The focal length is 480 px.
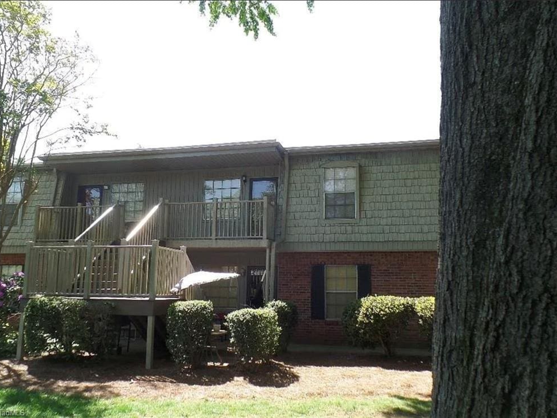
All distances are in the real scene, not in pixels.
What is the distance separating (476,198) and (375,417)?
428 centimetres

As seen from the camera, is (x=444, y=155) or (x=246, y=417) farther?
(x=246, y=417)

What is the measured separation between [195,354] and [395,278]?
19.6 feet

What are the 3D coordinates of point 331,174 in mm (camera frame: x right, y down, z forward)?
(1421, -932, 12935)

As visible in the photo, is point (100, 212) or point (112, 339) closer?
point (112, 339)

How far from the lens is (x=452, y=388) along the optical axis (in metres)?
2.18

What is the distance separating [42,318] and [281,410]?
205 inches

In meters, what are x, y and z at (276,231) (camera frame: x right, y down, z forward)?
(-0.06, 0.60, 12.78)

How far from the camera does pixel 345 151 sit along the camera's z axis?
12790 mm

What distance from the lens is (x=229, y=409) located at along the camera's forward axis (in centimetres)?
592

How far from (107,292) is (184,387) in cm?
312

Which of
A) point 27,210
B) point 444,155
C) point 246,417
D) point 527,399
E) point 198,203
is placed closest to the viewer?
point 527,399

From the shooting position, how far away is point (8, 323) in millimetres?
11707

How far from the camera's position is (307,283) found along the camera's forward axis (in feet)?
41.9

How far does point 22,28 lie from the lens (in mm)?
11275

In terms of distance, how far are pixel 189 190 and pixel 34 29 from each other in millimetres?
5637

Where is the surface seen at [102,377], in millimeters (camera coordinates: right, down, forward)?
(-2920, 2798, 7912)

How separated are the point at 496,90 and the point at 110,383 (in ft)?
23.6

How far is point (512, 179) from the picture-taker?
2093 mm

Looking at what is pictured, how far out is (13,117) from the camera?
1087cm

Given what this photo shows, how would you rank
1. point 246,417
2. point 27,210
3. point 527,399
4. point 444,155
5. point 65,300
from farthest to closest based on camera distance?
1. point 27,210
2. point 65,300
3. point 246,417
4. point 444,155
5. point 527,399

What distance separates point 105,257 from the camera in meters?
10.9

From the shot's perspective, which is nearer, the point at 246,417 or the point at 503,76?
the point at 503,76
